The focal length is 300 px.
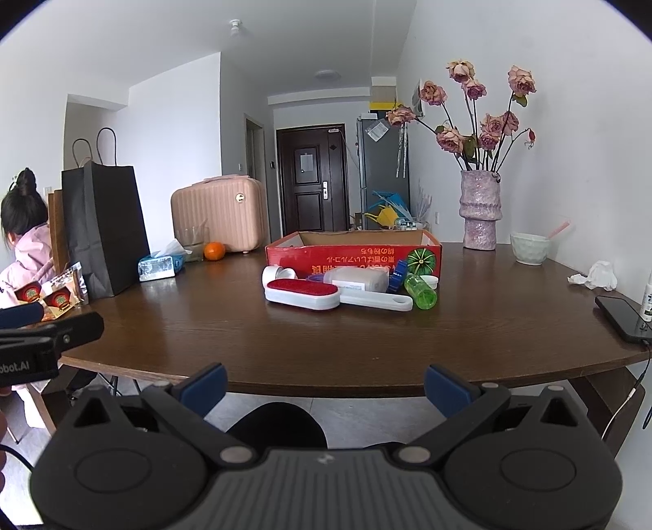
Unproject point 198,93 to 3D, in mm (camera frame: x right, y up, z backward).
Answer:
(-1426, 2227, -2583)

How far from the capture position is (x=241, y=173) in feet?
11.348

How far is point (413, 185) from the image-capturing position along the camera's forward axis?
9.867 feet

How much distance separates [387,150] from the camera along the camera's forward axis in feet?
10.198

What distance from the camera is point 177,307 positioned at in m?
0.488

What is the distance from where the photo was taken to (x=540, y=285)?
0.497 metres

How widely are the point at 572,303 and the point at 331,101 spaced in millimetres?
5180

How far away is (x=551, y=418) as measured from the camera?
2.62 inches

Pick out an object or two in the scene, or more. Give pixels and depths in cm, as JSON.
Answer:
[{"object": "red cardboard box", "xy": [354, 252], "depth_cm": 54.6}, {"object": "brown table", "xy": [285, 334], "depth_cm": 37.4}, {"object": "red-faced lint brush", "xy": [303, 293], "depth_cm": 44.3}, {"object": "green bottle", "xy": [419, 291], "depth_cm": 42.3}, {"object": "white bottle", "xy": [358, 279], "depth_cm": 46.2}]

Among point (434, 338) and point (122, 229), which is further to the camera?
point (122, 229)

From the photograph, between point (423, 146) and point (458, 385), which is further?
point (423, 146)

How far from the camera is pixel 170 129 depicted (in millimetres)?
2732

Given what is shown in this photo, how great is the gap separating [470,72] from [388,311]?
70.2cm

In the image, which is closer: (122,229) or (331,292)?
(331,292)

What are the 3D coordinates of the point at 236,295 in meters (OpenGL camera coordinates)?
(-0.165, -0.001, -0.532)

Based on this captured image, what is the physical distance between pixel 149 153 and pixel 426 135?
2.997m

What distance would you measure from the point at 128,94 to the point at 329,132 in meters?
3.317

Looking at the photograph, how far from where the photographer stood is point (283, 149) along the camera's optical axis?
4.824 m
